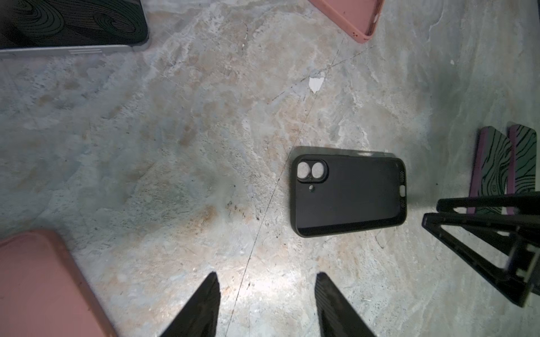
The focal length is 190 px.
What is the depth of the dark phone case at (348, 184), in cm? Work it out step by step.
True span ≈ 7.6 cm
Opposite edges: (348, 156), (348, 231)
Span in the image = 231 - 156 = 75 px
Distance from the camera = focal length × true span / span in the image = 190 × 7.6 / 75 = 19.3 cm
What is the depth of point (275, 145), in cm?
18.0
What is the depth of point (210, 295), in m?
0.080
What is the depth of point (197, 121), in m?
0.157
